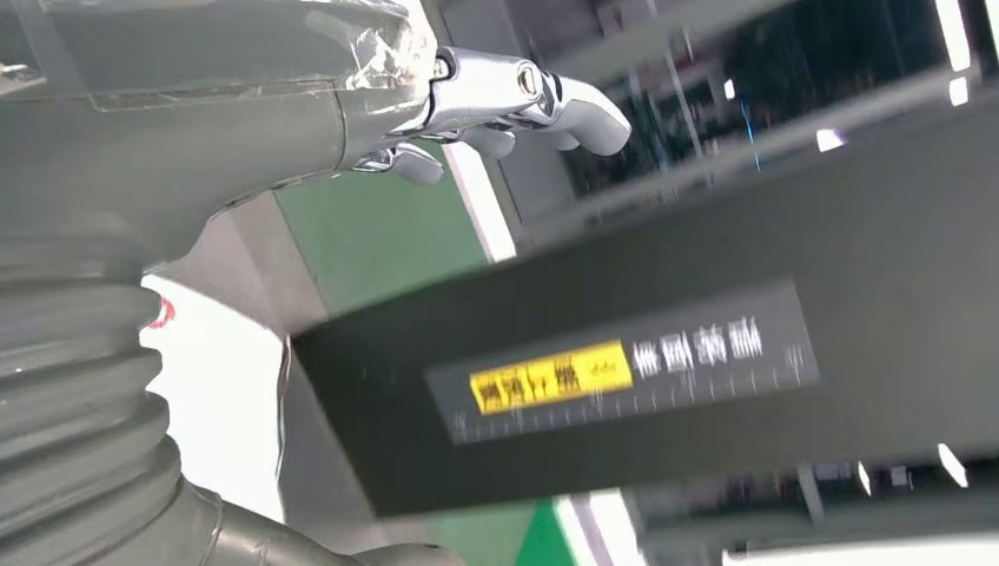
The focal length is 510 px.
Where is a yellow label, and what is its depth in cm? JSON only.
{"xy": [584, 372], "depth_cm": 27.6}
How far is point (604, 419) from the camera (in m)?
0.280
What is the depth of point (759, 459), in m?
0.257
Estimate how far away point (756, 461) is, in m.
0.258
